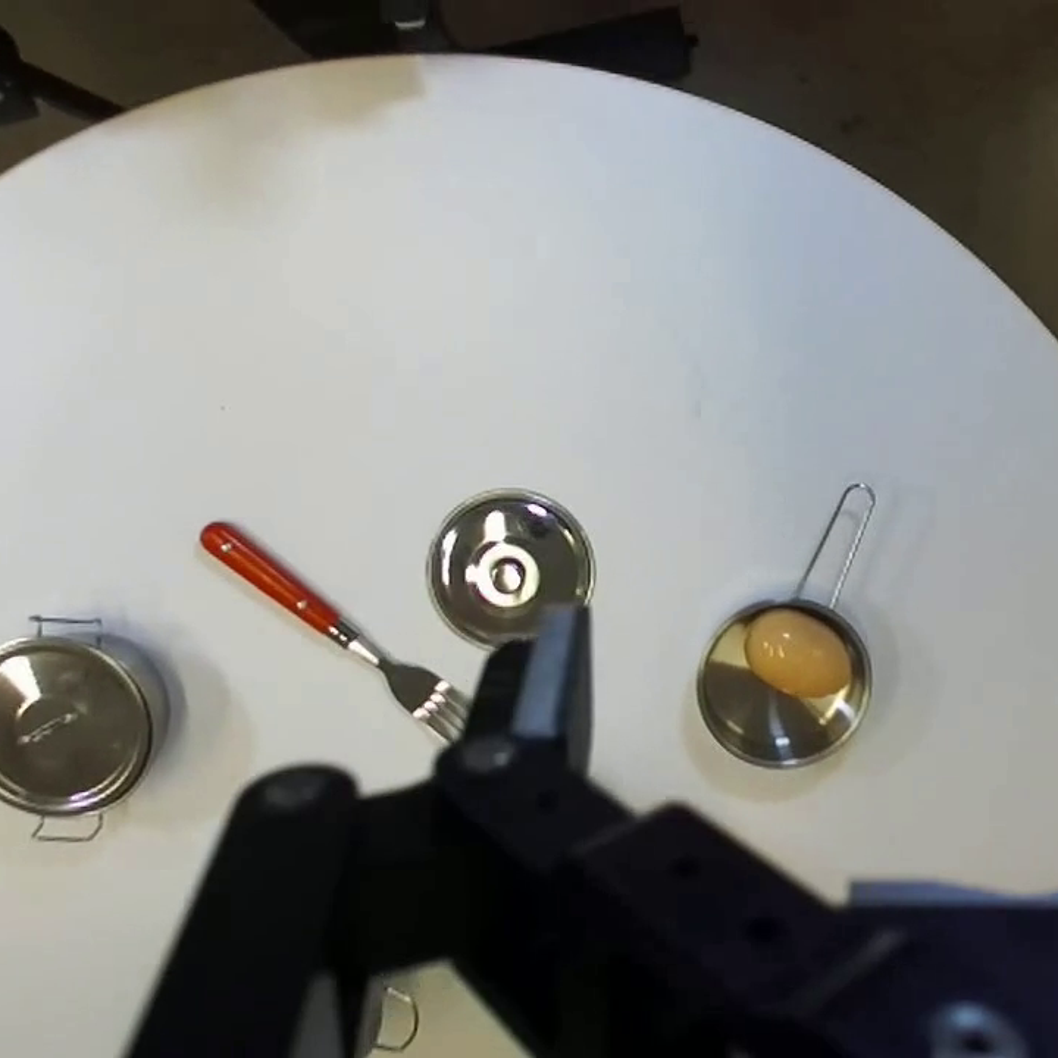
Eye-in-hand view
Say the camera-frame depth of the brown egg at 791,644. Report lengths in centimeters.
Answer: ~58.7 centimeters
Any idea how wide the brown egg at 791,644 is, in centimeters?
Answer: ~6.2 centimeters
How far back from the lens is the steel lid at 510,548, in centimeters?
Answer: ~59.9 centimeters
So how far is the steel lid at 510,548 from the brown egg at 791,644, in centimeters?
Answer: ~16.4 centimeters
